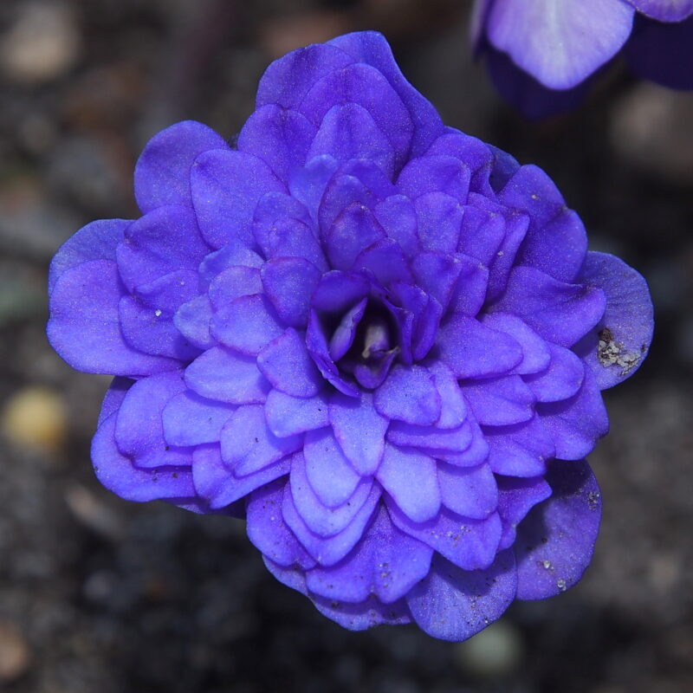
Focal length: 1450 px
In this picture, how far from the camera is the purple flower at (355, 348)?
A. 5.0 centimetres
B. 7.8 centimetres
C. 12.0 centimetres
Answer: A.
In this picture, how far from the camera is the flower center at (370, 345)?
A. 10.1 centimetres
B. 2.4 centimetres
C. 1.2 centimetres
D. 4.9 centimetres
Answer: D.
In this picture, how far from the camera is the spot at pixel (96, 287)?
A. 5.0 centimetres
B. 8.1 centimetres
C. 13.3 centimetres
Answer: A.
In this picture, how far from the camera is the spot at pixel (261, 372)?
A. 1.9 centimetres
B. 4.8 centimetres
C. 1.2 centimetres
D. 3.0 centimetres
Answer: B.
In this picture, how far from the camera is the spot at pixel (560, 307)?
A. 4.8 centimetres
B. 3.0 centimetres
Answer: A.
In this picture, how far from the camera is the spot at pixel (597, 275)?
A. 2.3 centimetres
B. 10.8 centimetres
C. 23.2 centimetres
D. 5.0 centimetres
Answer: D.
